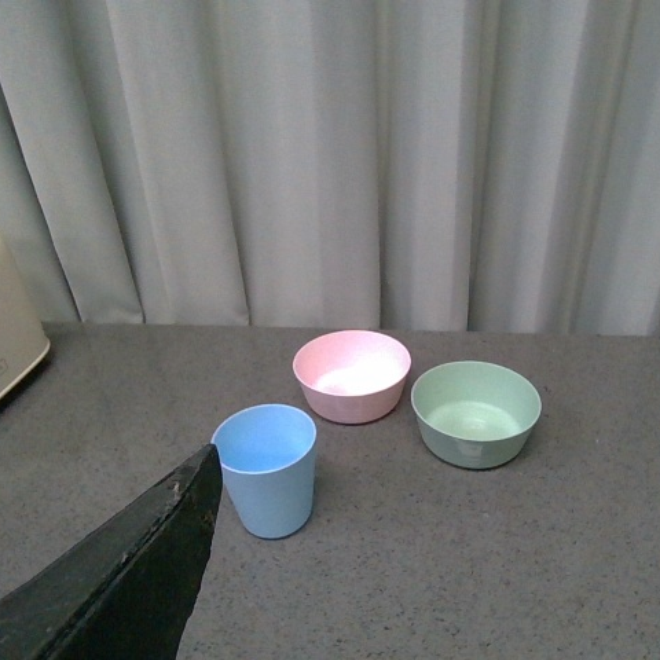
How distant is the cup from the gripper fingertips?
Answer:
~0.368 meters
